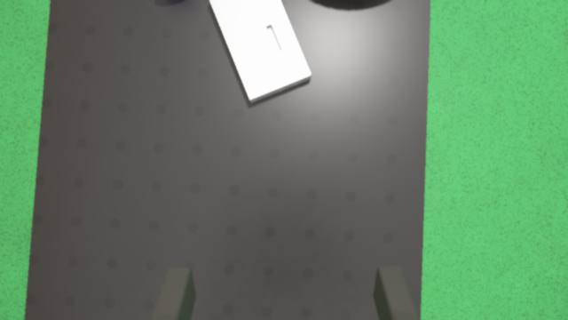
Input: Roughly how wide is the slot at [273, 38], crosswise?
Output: 6 mm
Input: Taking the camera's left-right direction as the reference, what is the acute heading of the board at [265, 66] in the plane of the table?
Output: 68°
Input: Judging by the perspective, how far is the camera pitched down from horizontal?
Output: 87°
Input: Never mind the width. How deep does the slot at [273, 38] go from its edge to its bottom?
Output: 6 mm
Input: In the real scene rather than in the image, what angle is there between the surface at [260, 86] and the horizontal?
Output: 0°
